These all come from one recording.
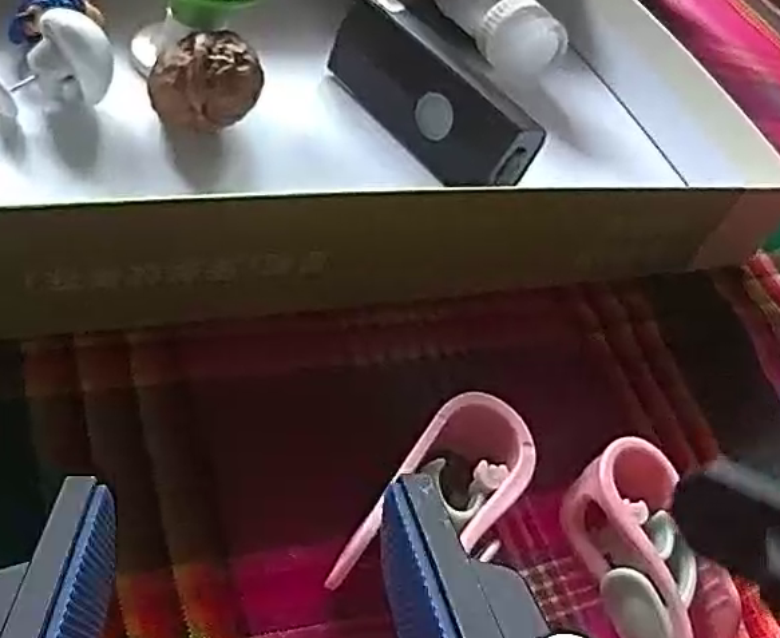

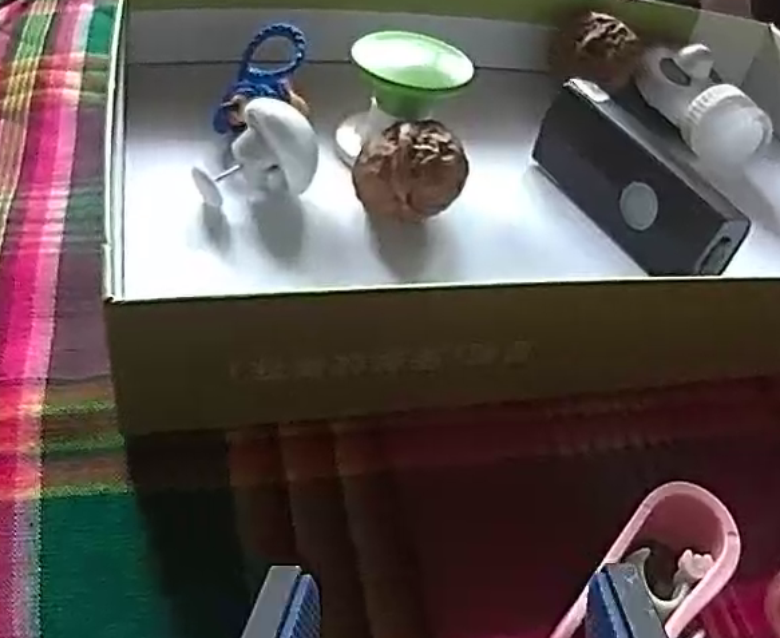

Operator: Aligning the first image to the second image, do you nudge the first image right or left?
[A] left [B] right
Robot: [B] right
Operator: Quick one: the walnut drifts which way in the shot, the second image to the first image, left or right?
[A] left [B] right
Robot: [A] left
